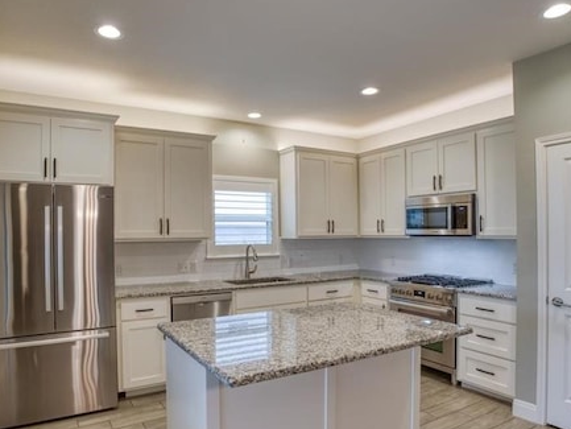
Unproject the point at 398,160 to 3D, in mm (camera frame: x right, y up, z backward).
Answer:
(1287, 617, -4777)

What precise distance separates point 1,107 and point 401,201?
401 cm

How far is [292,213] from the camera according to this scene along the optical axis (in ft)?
15.9

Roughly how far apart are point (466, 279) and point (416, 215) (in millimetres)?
835

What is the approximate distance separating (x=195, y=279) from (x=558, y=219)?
3300 millimetres

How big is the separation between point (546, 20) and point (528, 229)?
4.77ft

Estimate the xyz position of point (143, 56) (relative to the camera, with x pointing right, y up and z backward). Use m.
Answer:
(-1.09, 1.20, -2.97)

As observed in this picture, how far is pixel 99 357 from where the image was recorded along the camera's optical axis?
313cm

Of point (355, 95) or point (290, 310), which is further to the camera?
point (355, 95)

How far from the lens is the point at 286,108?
4425 mm

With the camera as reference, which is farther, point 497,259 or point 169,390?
point 497,259

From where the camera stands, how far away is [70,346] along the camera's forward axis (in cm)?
301

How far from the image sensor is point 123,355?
131 inches

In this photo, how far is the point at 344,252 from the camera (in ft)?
18.5

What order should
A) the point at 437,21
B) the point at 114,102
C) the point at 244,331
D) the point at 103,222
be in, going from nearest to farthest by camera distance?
the point at 244,331
the point at 437,21
the point at 103,222
the point at 114,102

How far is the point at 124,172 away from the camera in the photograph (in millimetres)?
3659

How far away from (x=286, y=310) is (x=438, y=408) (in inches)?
65.9

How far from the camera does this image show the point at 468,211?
13.0 feet

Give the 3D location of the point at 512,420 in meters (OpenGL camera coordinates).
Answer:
(1.75, -1.61, -3.21)

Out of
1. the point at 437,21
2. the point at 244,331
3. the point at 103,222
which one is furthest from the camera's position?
the point at 103,222

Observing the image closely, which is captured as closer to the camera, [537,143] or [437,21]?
[437,21]

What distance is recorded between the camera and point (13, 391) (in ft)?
9.19

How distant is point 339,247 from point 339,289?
0.95 meters
